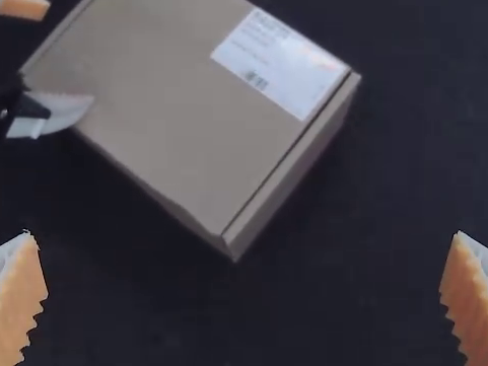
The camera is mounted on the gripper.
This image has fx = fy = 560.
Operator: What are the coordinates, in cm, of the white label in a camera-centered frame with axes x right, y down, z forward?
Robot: [2.0, -6.3, 32.2]
